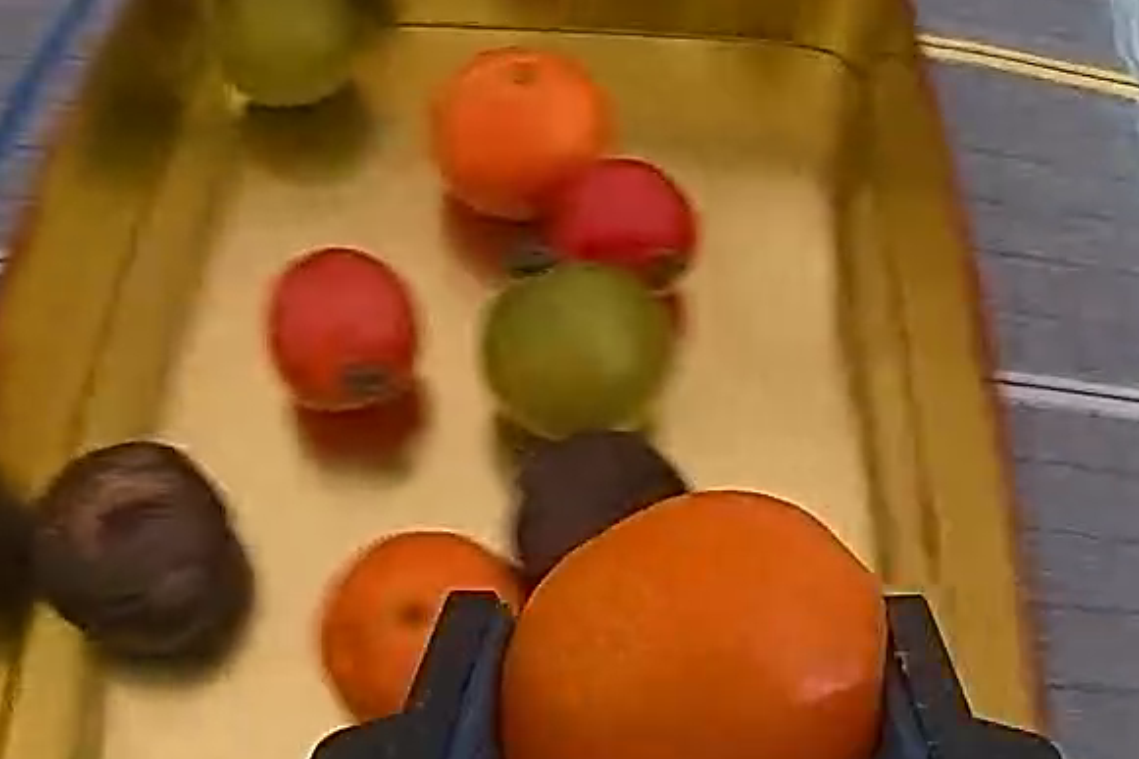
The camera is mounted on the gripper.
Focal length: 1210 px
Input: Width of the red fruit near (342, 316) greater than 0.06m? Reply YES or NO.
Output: NO.
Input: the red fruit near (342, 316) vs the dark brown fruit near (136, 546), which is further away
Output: red fruit
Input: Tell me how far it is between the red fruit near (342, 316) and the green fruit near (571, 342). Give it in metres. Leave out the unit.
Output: 0.045
